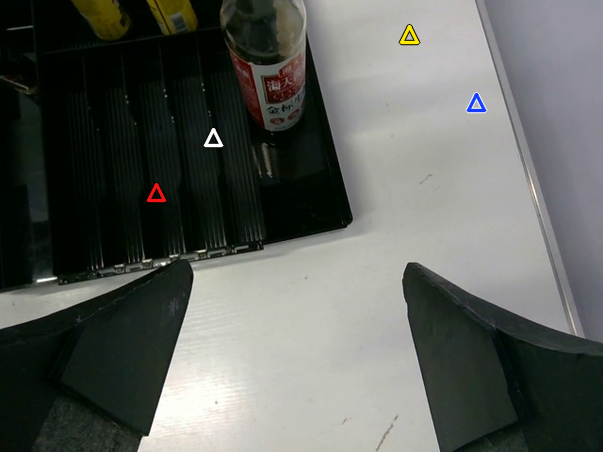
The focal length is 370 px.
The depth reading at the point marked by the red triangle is 41.7 cm.
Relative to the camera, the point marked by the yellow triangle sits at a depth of 46.3 cm.
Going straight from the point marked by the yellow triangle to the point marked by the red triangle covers 36.3 cm.
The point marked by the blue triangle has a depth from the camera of 45.2 cm.
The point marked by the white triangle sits 42.8 cm from the camera.
